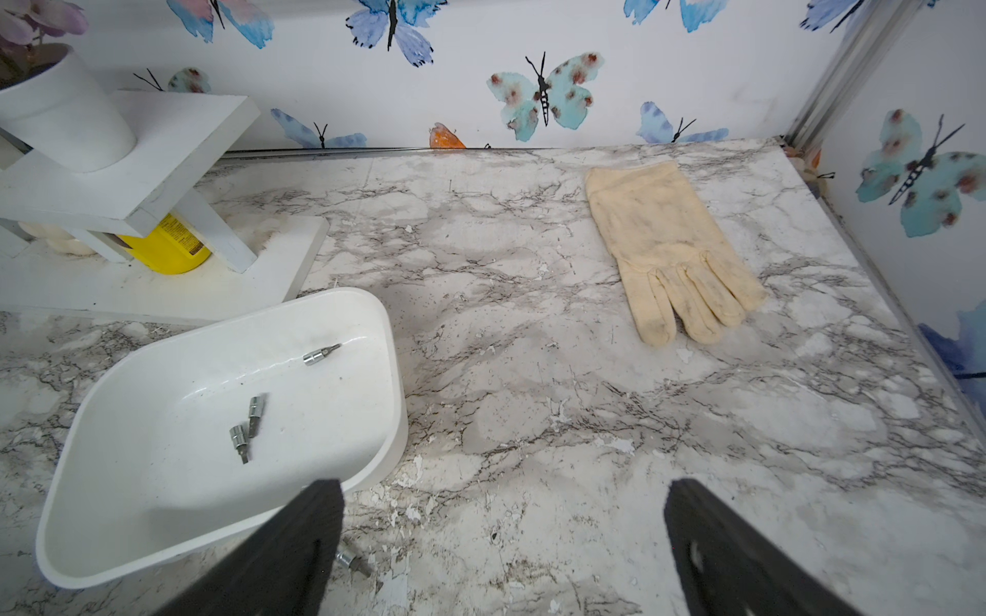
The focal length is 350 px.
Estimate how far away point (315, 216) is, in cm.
43.9
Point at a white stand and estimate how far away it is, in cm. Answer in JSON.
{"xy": [118, 199], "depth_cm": 24.1}
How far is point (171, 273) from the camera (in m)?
0.39
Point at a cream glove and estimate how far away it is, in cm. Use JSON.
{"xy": [683, 270], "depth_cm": 37.0}
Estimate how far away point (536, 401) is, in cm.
31.7
